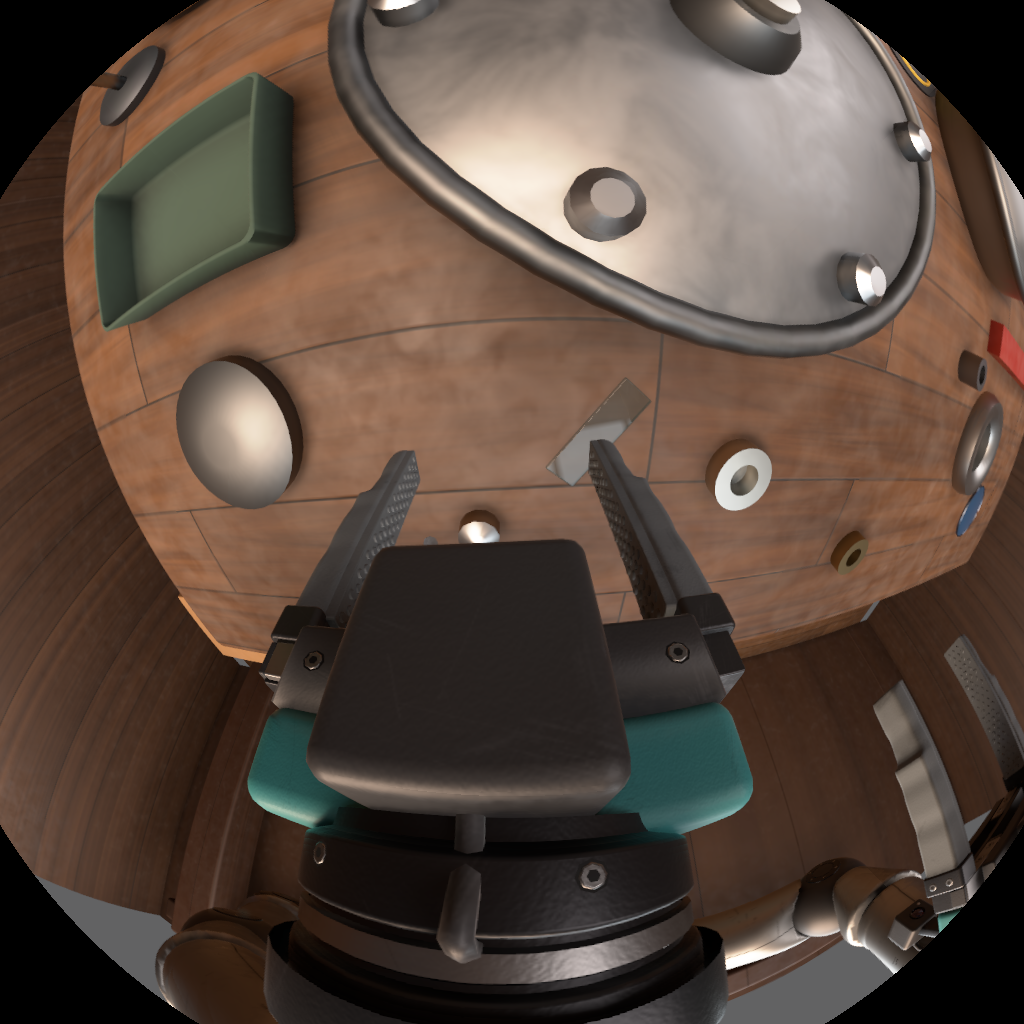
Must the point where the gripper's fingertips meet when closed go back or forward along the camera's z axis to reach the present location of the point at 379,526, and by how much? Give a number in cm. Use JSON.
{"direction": "back", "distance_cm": 5.1}

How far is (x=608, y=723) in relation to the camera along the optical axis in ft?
0.093

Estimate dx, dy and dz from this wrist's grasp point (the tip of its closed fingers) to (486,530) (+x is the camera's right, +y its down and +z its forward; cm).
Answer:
(-1.4, 3.8, 9.8)

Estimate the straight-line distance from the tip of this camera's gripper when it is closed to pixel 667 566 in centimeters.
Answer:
9.8

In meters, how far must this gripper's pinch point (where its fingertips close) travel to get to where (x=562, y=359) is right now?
0.093

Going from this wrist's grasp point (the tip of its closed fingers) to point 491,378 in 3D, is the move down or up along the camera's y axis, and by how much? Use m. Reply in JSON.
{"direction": "up", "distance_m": 0.061}

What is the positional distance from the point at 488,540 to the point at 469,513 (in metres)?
0.026

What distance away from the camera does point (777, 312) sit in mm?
152

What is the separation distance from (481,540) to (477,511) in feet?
0.077

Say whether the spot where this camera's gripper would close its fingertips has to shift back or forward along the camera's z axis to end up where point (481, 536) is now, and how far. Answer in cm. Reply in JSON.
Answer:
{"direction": "forward", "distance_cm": 9.8}

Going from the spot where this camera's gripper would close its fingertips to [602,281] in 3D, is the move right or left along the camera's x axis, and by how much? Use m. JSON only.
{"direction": "right", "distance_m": 0.047}

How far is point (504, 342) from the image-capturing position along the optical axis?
0.680 feet

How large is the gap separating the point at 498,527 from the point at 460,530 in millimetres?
29

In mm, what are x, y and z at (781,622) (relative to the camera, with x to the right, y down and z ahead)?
(371, 152, 385)

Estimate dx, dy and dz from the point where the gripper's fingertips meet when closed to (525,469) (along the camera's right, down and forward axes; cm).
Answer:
(1.4, -0.6, 9.1)

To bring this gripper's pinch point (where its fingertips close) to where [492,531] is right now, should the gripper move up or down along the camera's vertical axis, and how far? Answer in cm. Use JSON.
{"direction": "down", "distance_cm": 3.9}

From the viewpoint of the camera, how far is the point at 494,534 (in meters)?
0.268

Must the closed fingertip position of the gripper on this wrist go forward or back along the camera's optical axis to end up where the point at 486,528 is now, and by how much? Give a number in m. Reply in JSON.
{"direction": "forward", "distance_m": 0.098}

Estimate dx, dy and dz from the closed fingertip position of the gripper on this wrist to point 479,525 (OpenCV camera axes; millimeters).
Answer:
(-19, 34, 97)

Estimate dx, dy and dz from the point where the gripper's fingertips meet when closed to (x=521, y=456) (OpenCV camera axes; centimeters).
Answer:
(1.1, -1.5, 8.5)
